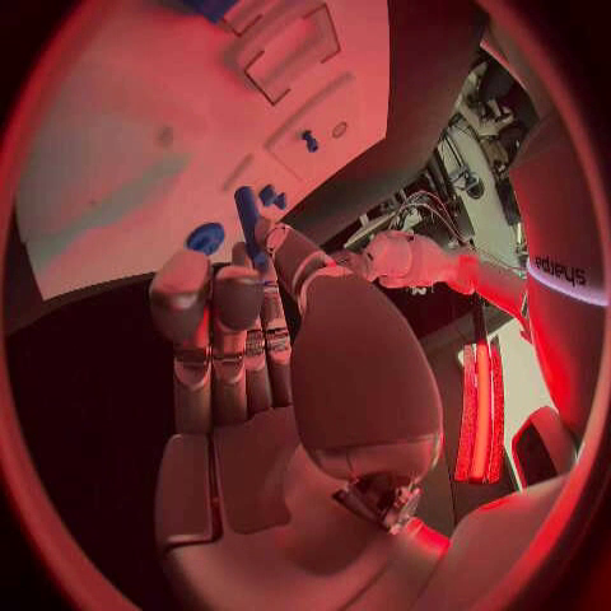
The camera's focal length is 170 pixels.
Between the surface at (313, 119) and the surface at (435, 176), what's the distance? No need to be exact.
609mm
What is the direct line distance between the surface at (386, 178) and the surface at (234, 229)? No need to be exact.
440mm
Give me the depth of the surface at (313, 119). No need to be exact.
146mm
